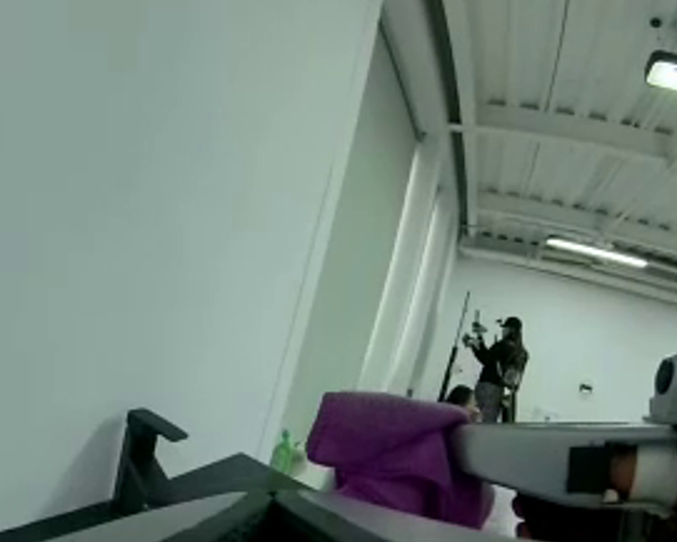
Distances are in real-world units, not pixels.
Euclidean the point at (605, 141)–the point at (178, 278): 335.5 centimeters
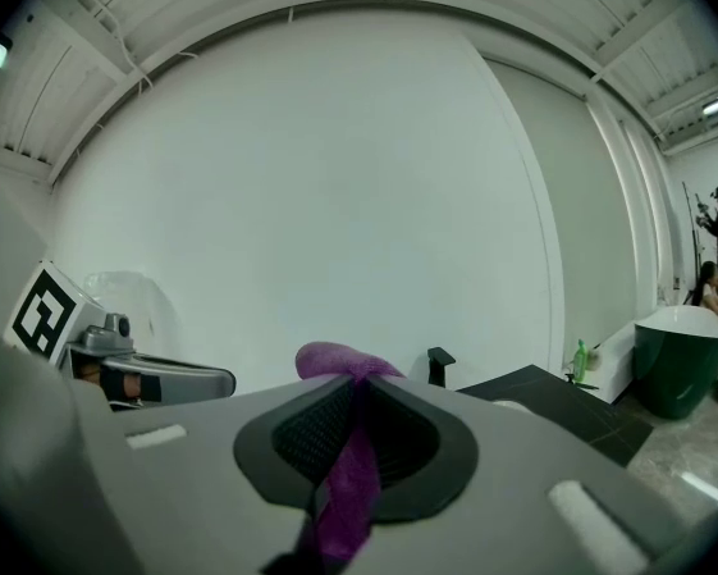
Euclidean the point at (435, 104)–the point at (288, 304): 92.2 centimeters
